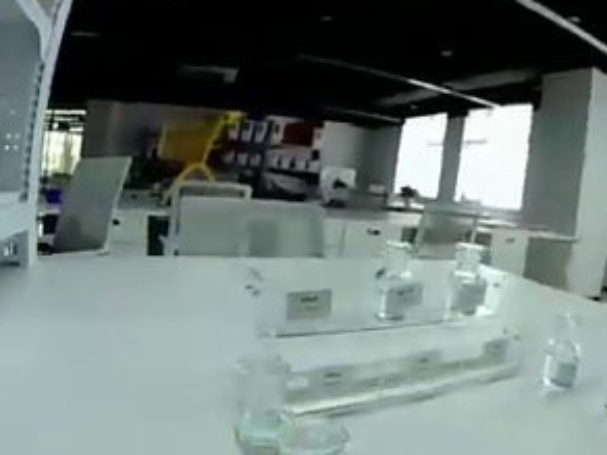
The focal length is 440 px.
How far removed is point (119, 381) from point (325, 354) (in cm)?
23.7

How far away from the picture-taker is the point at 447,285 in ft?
1.744

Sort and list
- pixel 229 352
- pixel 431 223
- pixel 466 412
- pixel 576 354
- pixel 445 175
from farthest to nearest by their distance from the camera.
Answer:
pixel 445 175, pixel 431 223, pixel 229 352, pixel 576 354, pixel 466 412

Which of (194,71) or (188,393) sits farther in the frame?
(194,71)

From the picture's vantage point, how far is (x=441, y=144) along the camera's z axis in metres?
5.282

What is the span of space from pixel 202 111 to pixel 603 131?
5.072 metres

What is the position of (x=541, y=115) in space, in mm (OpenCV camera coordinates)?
(2530, -1303, 4217)

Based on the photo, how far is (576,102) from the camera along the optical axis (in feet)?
12.408

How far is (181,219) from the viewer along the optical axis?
1187 mm

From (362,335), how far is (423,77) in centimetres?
526.8

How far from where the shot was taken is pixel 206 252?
1.224m

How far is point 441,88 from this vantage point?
5093mm

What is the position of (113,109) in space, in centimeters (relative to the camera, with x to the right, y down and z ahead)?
(-268.4, -157.2, 544.2)

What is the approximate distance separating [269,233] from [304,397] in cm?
91.7

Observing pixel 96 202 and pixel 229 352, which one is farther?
pixel 96 202

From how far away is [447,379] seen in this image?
46.0cm

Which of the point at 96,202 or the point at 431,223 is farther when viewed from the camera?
the point at 431,223

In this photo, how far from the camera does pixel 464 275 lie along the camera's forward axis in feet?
1.769

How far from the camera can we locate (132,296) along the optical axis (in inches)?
29.90

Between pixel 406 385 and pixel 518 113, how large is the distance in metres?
5.153

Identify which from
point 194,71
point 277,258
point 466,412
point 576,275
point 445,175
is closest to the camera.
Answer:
point 466,412

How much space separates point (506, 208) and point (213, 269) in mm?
4517

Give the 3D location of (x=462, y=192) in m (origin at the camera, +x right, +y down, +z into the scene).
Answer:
(1.964, -0.458, 5.219)
